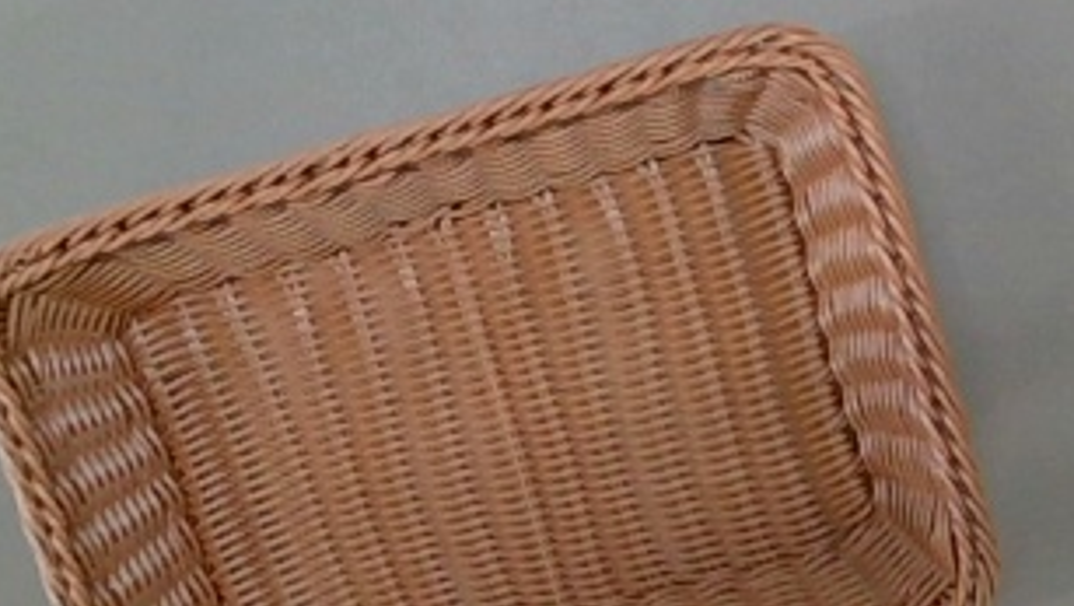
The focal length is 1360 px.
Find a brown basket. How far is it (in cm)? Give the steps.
Pixel: (418, 152)
Edges: (43, 569), (935, 314)
Size in the image = √((935 − 43)² + (569 − 314)²) = 928 px
Physical size ≈ 34.3 cm
Distance = focal length × physical size / size in the image = 1360 × 34.3 / 928 = 50.3 cm
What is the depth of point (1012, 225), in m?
0.552
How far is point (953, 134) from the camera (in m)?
0.548
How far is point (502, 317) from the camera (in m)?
0.550
